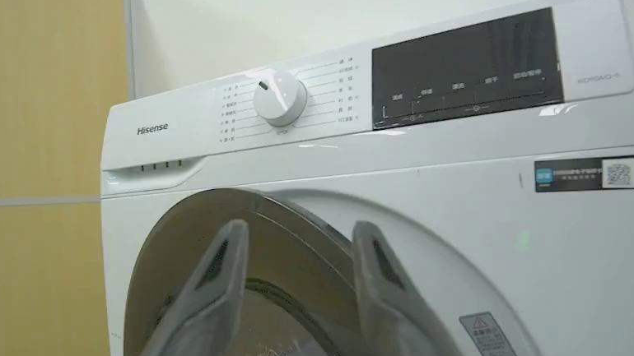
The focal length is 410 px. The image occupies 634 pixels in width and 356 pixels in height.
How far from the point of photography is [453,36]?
37.9 centimetres

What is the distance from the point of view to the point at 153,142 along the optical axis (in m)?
0.53

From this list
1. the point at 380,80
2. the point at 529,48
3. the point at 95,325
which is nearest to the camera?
the point at 529,48

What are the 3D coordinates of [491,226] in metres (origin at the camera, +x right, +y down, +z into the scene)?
(0.144, 0.040, 0.342)

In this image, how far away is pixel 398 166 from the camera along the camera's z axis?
14.93 inches

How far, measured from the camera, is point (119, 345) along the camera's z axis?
52.4cm

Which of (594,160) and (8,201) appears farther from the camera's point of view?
(8,201)

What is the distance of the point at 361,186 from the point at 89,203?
0.97 m

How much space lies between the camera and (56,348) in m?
0.97

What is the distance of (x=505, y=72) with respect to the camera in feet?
1.15

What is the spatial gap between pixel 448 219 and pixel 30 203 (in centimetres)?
101.9

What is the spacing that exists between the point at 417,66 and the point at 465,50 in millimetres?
42

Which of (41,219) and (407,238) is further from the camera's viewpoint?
(41,219)

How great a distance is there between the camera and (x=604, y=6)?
33.1 cm

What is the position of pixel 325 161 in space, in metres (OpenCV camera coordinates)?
(0.008, -0.017, 0.412)

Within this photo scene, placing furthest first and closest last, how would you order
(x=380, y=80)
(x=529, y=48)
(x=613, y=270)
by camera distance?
(x=380, y=80), (x=529, y=48), (x=613, y=270)

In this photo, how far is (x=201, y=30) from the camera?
114.0cm

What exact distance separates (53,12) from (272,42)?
1.941 feet

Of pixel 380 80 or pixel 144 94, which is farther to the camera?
pixel 144 94

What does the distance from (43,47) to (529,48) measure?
1.13 metres

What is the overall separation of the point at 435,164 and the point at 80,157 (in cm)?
104.7

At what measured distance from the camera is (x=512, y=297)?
330 mm

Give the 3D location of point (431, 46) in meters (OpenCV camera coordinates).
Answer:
(0.103, -0.120, 0.386)
